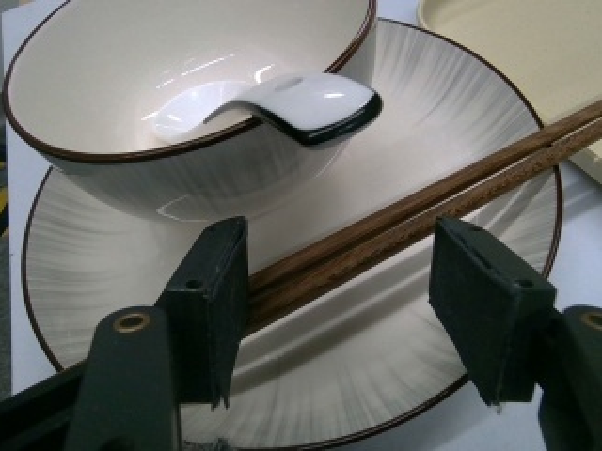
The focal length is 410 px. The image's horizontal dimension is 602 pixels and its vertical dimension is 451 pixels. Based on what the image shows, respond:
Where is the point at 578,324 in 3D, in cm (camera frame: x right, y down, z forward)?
(4.2, 1.5, 6.2)

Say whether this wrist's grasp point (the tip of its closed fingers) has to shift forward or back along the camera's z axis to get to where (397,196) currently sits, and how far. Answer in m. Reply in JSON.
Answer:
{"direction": "forward", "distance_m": 0.042}

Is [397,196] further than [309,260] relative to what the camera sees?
Yes

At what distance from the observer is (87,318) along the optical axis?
134 millimetres

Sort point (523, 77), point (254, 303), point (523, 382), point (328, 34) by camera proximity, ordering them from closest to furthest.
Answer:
point (523, 382), point (254, 303), point (328, 34), point (523, 77)

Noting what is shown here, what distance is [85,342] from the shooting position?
0.412 feet

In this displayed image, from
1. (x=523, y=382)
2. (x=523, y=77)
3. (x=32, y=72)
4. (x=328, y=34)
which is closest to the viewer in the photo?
(x=523, y=382)

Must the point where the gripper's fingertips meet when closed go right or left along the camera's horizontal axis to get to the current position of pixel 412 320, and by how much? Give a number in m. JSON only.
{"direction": "right", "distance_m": 0.025}

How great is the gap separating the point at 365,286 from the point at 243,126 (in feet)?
0.24

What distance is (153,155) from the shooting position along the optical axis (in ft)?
0.30

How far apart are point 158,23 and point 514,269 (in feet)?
0.51

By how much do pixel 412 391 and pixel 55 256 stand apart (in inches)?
4.97

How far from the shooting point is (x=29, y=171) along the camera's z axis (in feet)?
0.68

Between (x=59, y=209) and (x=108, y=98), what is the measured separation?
46 millimetres

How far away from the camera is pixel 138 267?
15.5 centimetres

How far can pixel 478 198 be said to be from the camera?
107 millimetres

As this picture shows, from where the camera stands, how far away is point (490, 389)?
71 mm

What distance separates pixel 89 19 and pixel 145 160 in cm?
9.1

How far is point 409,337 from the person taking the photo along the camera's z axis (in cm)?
12.3

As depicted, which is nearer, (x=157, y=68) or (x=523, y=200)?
(x=523, y=200)

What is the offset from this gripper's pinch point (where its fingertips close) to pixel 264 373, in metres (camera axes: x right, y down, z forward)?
(-0.021, 0.039, 0.013)

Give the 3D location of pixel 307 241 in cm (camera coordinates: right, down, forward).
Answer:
(0.2, 0.6, 15.1)

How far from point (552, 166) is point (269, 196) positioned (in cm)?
8.6

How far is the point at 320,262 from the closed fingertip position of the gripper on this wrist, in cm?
0.7

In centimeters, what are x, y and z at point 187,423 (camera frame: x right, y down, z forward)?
(-3.0, 5.3, 10.7)

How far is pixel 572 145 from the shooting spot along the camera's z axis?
0.13m

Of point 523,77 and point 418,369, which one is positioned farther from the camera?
point 523,77
